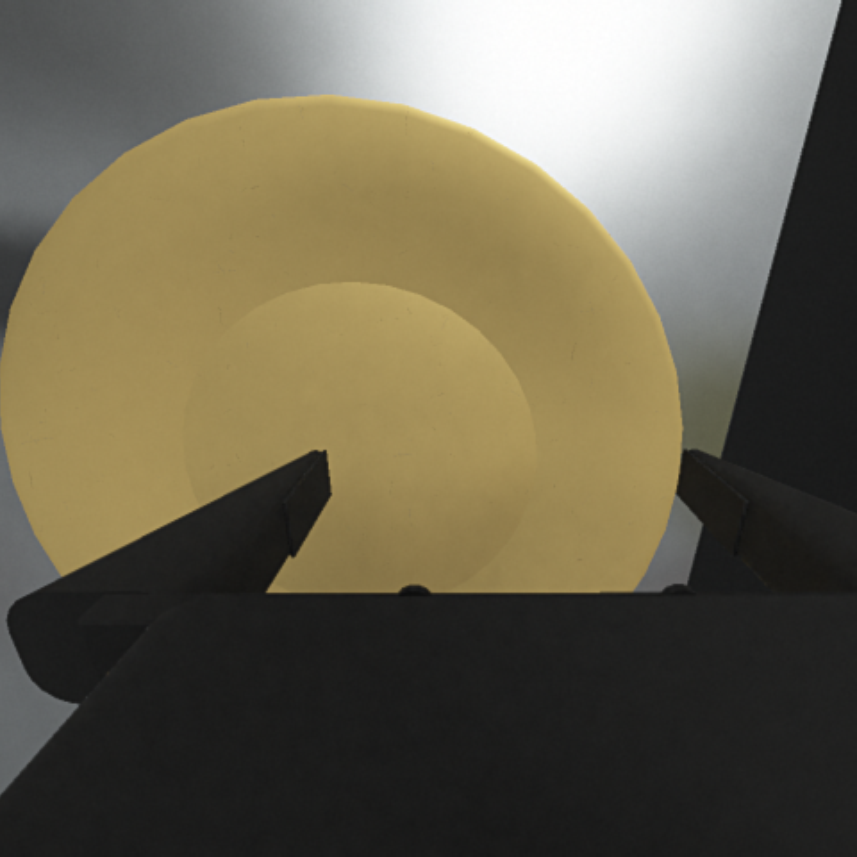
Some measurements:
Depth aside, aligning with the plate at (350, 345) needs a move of 2.3 inches to the left and 0.9 inches up.
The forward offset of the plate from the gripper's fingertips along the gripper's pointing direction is 2.8 inches.
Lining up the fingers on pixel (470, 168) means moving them 0.4 inches to the left and 3.4 inches up.
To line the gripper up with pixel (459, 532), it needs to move 0.5 inches to the left.
